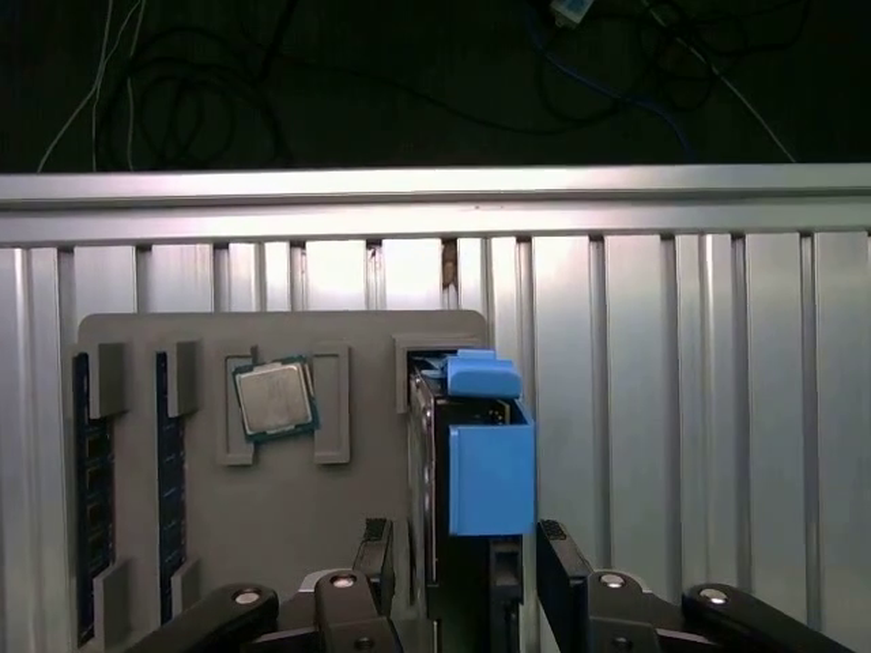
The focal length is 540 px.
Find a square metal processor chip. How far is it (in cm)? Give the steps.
Position in the image: (274, 391)
Endpoints: (239, 405), (312, 392)
Size in the image = sqrt((312 - 239)^2 + (405 - 392)^2) = 74 px
Real size ≈ 3.6 cm
Depth = focal length * real size / size in the image = 540 * 3.6 / 74 = 26.3 cm
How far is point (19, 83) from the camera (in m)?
1.075
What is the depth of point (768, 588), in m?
0.296
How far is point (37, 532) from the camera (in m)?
0.276
